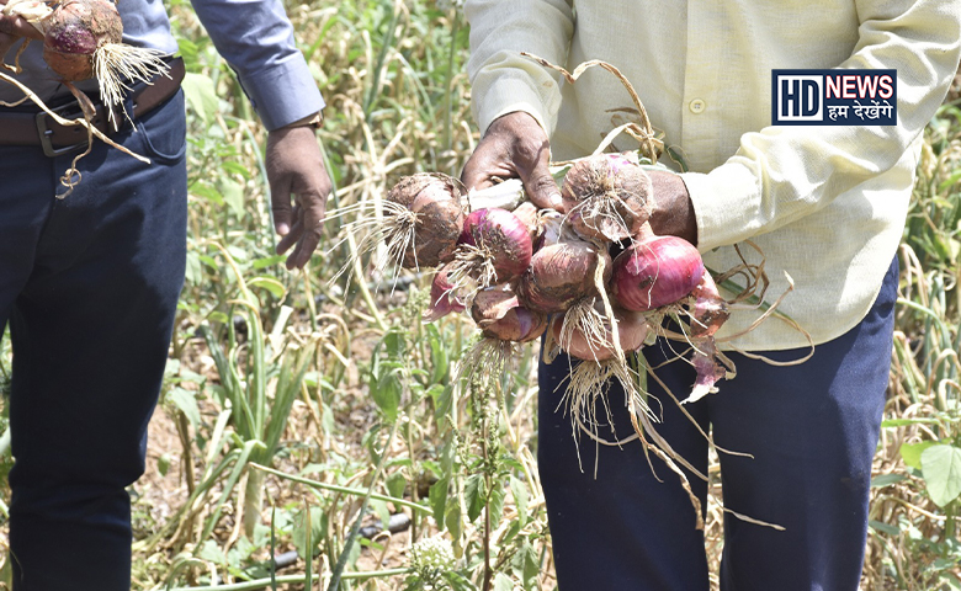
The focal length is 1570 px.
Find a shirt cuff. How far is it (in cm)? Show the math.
Pixel: (723, 205)
Endpoints: (717, 246), (727, 163)
Span in pixels = √((727 - 717)² + (246 - 163)²) = 84 px
Physical span ≈ 8.5 cm
Distance from the camera = focal length · physical span / span in pixels = 1570 · 8.5 / 84 = 158.9 cm
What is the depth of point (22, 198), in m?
1.816
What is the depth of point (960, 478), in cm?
203.9
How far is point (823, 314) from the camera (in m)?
1.674
